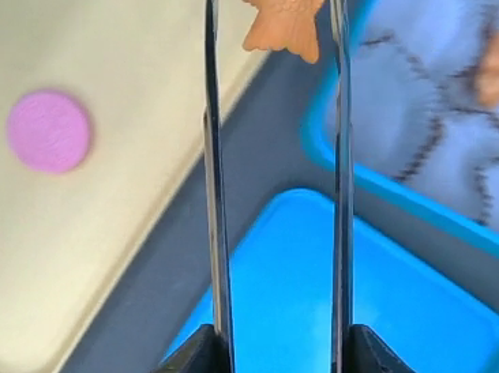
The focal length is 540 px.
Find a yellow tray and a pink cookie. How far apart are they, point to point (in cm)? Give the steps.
Yellow tray: pixel (92, 14), depth ≈ 29.2 cm
Pink cookie: pixel (47, 125), depth ≈ 29.2 cm
Gap across the image ≈ 6.6 cm
Depth gap = 29.2 - 29.2 = 0.0 cm
Distance = sqrt(gap across the image^2 + depth gap^2) = sqrt(6.6^2 + 0.0^2) = 6.6 cm
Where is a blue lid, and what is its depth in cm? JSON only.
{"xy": [438, 327], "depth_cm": 34.9}
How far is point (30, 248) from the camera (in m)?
0.307
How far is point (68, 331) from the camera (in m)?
0.317
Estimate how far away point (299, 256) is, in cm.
32.9
